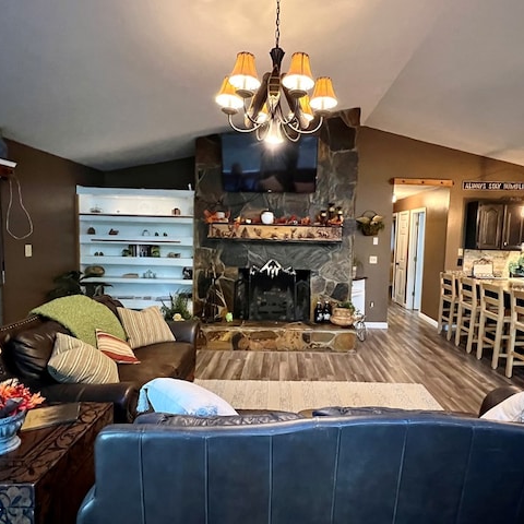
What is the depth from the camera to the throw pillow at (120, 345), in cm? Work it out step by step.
Opposite edges: (96, 339), (139, 361)
True size across the view ≈ 35.7 cm
Apparent size = sqrt((139 - 96)^2 + (361 - 339)^2) = 48 px
Focal length ≈ 360 px
Distance from the camera = focal length * true size / apparent size = 360 * 35.7 / 48 = 267.8 cm
